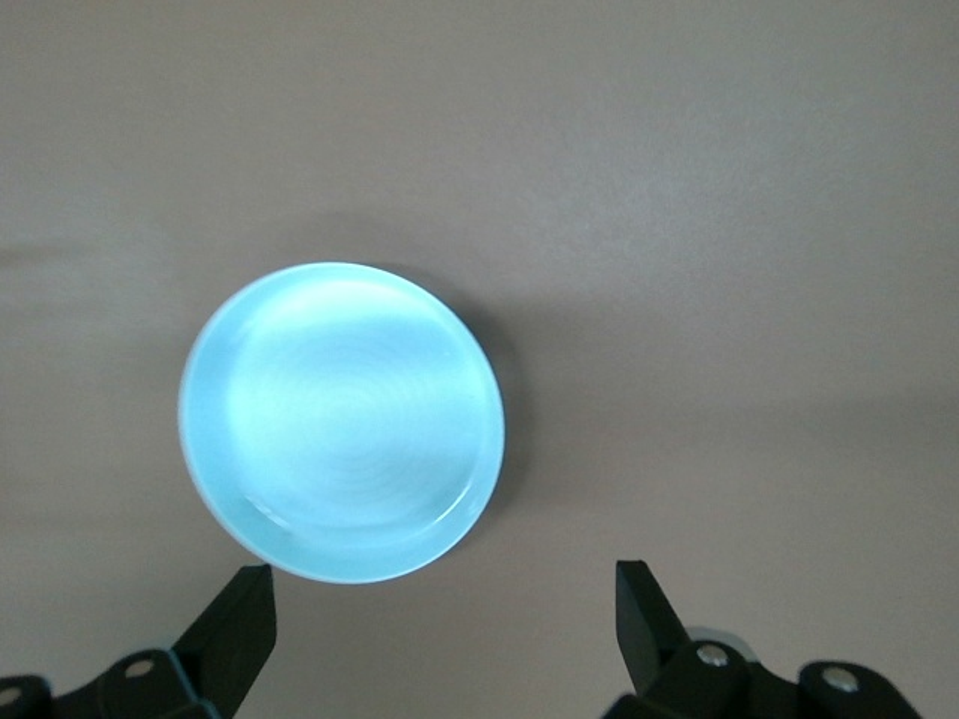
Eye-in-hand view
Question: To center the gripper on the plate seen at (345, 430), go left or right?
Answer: Left

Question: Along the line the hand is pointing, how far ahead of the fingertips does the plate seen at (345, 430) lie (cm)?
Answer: 18.9 cm

